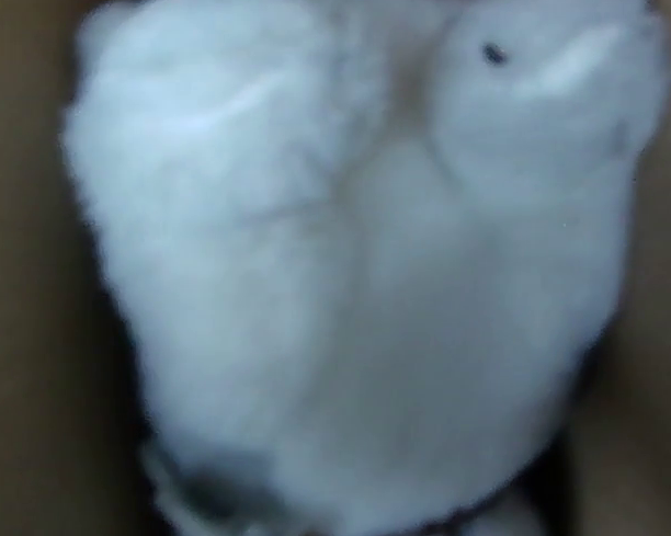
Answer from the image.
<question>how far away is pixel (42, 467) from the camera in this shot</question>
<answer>I'd estimate 12.4cm.</answer>
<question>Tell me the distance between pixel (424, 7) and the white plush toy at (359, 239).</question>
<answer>My estimate is 5.2cm.</answer>
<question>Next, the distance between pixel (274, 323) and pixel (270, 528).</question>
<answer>~4.7cm</answer>
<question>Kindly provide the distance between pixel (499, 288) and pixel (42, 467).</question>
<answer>The distance is about 9.2cm.</answer>
